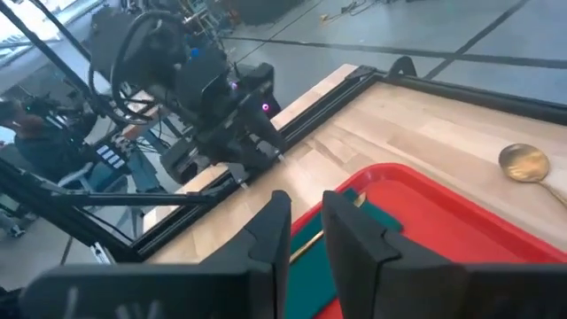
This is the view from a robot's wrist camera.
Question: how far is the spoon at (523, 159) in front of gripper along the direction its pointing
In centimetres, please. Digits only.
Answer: 25.2

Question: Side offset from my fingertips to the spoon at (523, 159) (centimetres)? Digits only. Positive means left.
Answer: -30.5

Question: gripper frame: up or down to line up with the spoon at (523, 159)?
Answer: down

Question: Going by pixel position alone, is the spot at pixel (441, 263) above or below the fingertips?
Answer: below

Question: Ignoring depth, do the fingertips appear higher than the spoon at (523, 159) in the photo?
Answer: no

